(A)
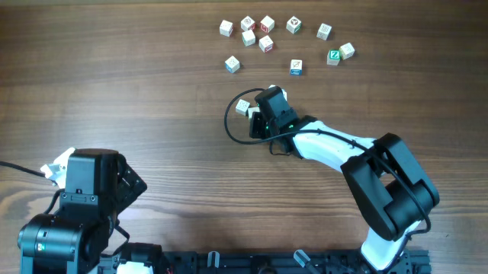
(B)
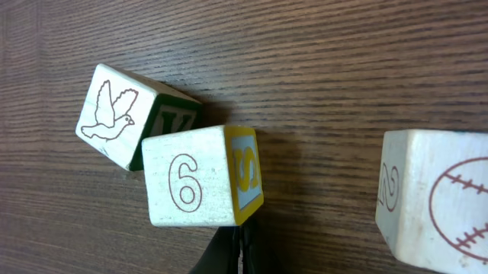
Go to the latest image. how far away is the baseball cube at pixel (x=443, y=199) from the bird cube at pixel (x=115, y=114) About 9.6 centimetres.
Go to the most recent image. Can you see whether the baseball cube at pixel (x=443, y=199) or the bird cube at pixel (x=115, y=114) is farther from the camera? The bird cube.
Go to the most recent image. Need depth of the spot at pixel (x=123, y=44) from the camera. About 12.6 centimetres.
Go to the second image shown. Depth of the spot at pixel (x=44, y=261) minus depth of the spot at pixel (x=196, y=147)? About 7.5 centimetres.
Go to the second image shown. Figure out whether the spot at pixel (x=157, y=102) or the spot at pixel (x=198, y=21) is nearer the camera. The spot at pixel (x=157, y=102).
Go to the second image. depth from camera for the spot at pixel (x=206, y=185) About 7.1 centimetres.
